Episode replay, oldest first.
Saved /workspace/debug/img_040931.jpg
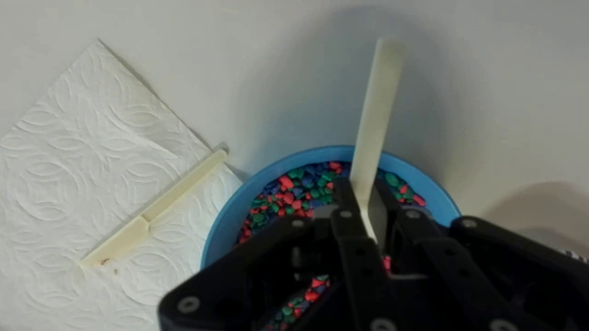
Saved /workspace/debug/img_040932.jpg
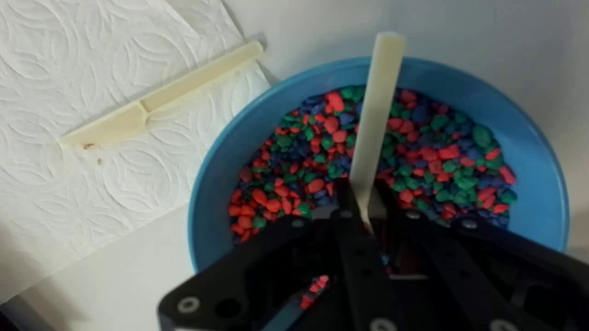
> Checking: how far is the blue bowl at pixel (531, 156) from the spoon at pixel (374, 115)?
about 7.1 centimetres
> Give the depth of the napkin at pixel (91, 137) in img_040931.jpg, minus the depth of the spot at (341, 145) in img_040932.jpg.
7.7 centimetres
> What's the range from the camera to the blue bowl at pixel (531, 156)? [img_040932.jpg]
about 14.6 centimetres
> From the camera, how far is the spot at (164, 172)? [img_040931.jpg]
about 25.8 centimetres
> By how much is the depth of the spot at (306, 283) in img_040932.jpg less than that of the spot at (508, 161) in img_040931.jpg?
14.9 centimetres
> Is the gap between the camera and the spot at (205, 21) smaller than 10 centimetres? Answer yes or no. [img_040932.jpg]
no
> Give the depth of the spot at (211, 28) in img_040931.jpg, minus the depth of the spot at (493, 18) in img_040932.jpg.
6.2 centimetres
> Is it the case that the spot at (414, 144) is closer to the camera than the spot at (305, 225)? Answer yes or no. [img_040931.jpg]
no
